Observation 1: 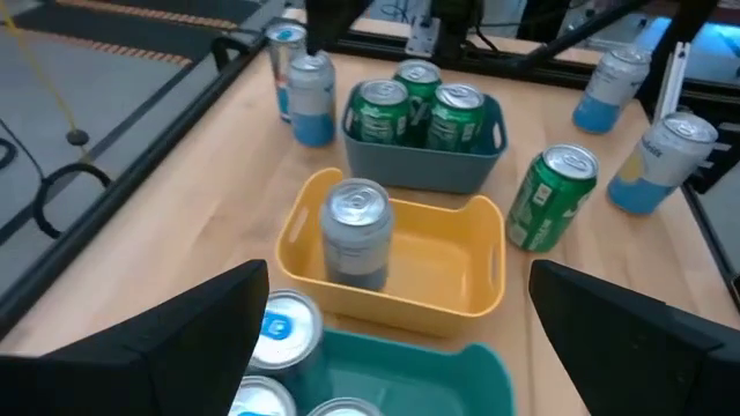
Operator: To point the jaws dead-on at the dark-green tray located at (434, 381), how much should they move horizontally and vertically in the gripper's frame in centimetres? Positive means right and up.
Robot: [4, -20]
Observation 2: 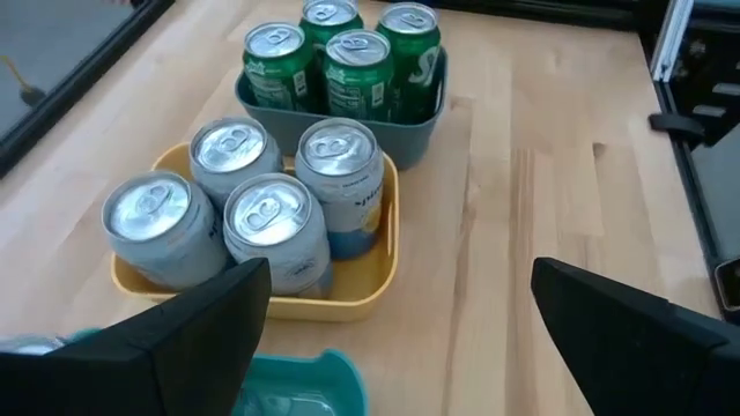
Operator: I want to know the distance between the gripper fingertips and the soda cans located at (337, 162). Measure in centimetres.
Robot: 16
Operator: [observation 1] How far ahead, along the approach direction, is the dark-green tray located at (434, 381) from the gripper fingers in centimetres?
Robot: 17
